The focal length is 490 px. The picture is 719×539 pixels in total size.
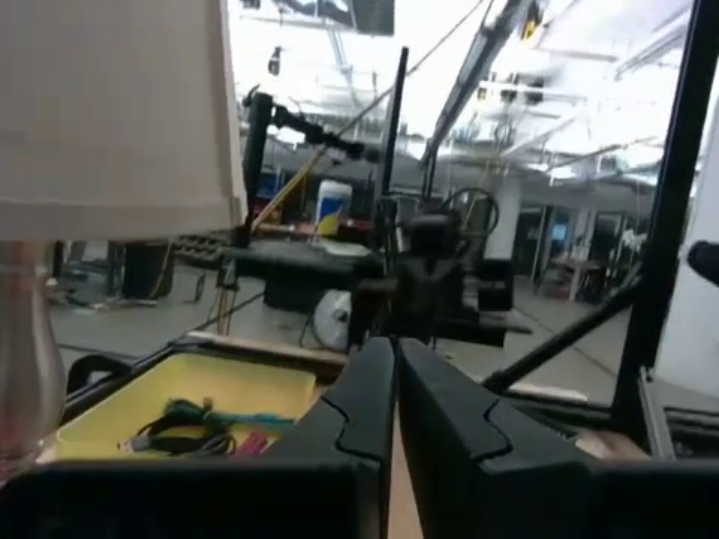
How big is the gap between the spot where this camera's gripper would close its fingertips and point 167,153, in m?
0.173

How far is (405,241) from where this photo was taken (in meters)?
0.550

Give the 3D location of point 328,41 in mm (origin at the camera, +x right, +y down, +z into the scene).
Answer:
(-260, -1910, 4053)

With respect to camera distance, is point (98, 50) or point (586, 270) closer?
point (98, 50)

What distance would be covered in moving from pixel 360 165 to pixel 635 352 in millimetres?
1008

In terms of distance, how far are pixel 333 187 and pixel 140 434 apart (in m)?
1.292

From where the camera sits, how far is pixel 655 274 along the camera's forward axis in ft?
2.317

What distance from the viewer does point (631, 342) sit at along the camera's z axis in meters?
0.727

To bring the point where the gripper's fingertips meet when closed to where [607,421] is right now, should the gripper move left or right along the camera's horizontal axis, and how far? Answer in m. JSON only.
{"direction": "right", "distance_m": 0.359}

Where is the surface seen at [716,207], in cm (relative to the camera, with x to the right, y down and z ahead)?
(235.4, -41.0, 320.9)

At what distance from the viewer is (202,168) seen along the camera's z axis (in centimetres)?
25.0

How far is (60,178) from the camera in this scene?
0.194 m

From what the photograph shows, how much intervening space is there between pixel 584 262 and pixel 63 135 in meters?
4.583

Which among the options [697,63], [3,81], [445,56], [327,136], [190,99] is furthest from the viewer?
[445,56]

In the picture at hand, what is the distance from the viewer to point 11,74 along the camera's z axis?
0.178 metres

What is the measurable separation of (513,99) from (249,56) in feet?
7.712

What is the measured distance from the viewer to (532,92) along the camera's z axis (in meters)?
4.281

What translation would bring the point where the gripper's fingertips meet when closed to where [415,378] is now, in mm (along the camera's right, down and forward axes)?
(2, -1, -24)

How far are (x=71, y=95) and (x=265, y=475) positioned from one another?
210 mm

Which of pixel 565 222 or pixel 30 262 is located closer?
pixel 30 262

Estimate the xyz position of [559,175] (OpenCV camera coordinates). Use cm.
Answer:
(177.9, -83.4, 434.6)

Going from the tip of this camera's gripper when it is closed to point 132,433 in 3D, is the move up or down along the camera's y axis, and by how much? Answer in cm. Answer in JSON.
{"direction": "down", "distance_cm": 12.9}

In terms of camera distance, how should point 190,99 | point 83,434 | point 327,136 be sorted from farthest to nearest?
point 327,136 → point 83,434 → point 190,99

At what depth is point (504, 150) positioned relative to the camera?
451.3 centimetres

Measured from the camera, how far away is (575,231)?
4299 mm

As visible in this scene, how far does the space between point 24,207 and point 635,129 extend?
15.457 ft

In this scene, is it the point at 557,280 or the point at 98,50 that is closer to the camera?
the point at 98,50
